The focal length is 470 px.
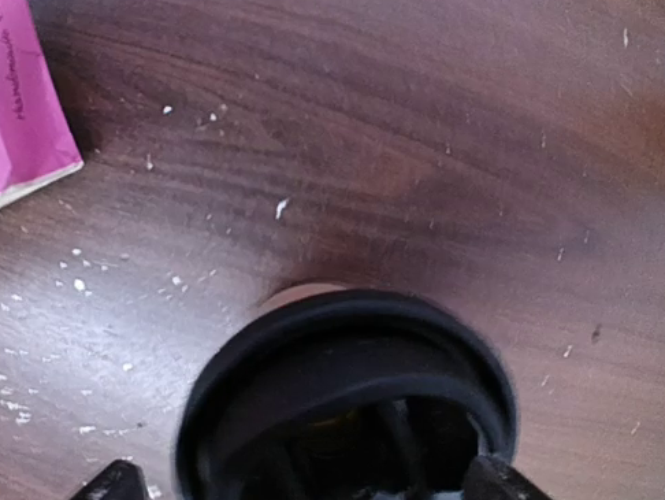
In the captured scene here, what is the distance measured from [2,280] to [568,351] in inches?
11.18

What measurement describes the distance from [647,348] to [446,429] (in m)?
0.176

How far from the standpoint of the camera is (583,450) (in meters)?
0.210

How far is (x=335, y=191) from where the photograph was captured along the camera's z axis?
0.637 ft

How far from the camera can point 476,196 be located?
0.196 metres

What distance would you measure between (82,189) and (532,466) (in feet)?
0.856

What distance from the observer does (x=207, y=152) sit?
0.626ft

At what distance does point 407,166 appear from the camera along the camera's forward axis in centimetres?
19.4

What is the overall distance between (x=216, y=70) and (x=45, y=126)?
77 millimetres

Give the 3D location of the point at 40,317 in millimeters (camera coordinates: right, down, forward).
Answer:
(-143, 34, 195)

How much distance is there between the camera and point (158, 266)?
195mm

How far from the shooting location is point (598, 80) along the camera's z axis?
0.193 metres

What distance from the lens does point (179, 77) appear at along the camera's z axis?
0.187 m

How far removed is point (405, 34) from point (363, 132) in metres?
0.049

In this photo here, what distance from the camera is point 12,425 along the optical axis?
0.200 metres

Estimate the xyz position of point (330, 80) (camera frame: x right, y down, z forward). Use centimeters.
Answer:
(0.0, -7.2, 19.0)

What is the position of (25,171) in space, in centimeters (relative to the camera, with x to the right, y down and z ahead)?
(-10.2, -2.6, 13.0)

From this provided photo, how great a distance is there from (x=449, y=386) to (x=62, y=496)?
0.763 feet
